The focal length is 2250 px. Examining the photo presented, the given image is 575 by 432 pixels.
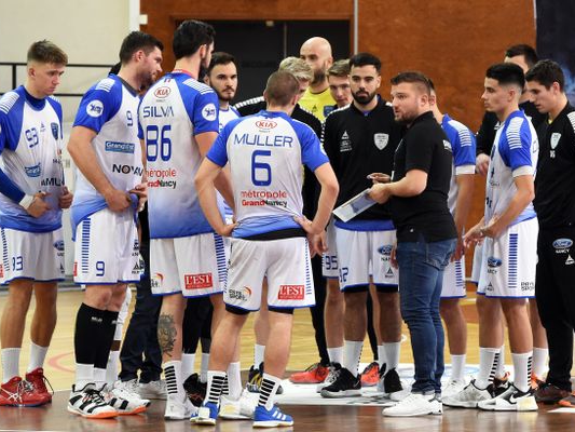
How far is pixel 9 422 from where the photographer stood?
1333cm

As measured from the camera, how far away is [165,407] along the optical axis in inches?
570

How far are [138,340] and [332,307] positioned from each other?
1581 millimetres

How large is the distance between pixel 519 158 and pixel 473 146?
108cm

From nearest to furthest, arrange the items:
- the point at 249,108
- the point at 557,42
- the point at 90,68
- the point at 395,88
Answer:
1. the point at 395,88
2. the point at 249,108
3. the point at 557,42
4. the point at 90,68

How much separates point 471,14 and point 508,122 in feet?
48.1

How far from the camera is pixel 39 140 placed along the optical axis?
48.8ft

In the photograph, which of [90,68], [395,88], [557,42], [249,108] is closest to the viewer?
[395,88]

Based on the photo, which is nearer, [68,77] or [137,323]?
[137,323]

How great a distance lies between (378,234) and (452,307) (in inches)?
28.6

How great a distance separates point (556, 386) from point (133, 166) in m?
3.14

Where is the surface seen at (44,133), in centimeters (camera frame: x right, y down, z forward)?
(-161, -55, 1494)

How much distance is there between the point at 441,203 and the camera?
1384 cm

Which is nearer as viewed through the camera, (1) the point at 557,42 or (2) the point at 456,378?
(2) the point at 456,378

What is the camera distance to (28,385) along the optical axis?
14.6 metres

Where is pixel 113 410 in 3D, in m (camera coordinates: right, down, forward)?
(-1.05, 1.18, 13.60)

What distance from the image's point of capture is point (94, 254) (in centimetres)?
1382

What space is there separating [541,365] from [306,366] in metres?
2.53

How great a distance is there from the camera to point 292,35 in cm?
3114

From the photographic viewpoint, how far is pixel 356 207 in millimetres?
14678

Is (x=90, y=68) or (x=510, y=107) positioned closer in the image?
(x=510, y=107)

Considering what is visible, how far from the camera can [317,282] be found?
17609mm

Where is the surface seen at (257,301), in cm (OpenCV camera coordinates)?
(-18, 50, 1311)
